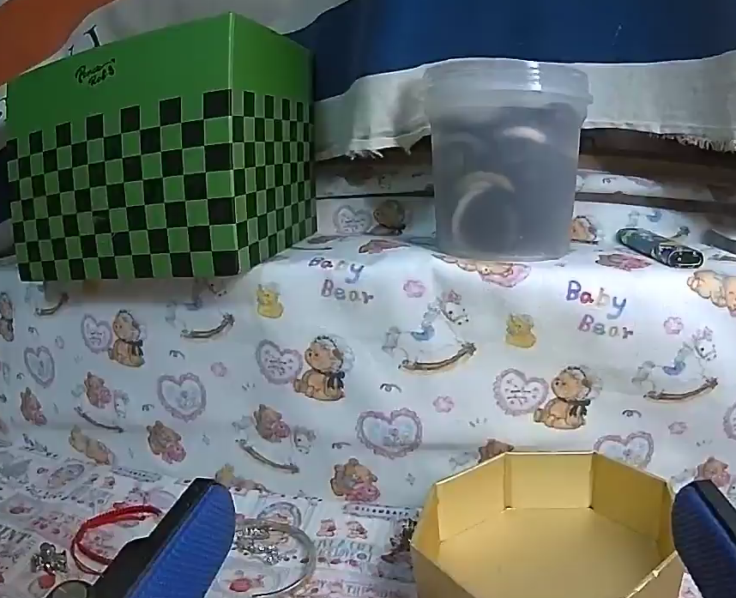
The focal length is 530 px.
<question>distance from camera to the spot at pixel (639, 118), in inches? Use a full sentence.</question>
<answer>As far as I can tell, the spot at pixel (639, 118) is 11.4 inches from the camera.</answer>
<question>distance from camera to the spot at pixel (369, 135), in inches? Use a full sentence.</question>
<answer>As far as I can tell, the spot at pixel (369, 135) is 11.7 inches from the camera.</answer>
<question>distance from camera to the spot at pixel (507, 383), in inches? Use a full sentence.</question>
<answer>As far as I can tell, the spot at pixel (507, 383) is 10.3 inches from the camera.</answer>
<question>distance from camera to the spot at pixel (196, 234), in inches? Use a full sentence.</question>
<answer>As far as I can tell, the spot at pixel (196, 234) is 10.0 inches from the camera.</answer>
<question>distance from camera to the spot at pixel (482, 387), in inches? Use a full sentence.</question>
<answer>As far as I can tell, the spot at pixel (482, 387) is 10.5 inches from the camera.</answer>
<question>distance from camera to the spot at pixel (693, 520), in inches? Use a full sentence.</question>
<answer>As far as I can tell, the spot at pixel (693, 520) is 3.2 inches from the camera.</answer>
